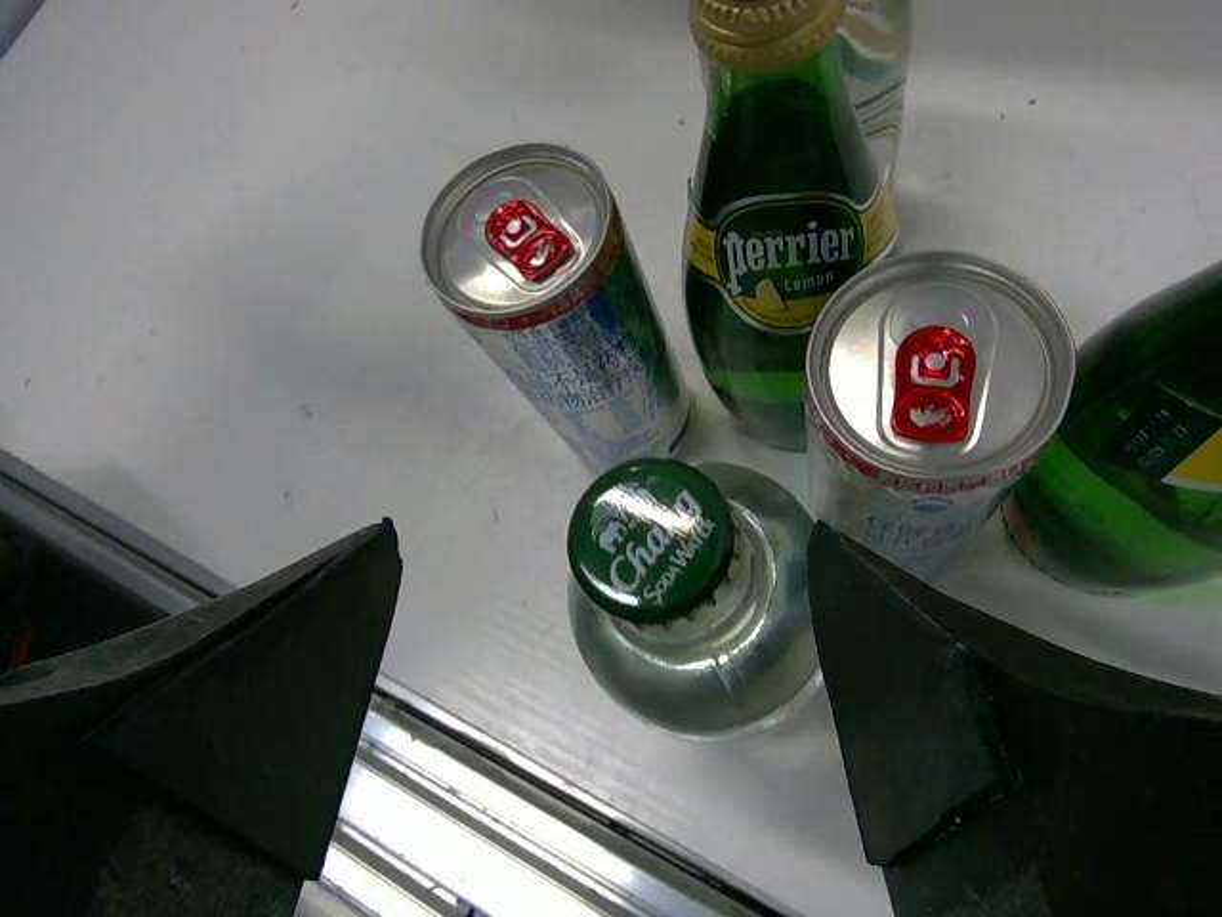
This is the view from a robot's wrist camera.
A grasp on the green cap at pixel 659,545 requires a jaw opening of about 26 millimetres.
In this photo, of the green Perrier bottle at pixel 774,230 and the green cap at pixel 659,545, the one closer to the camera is the green cap.
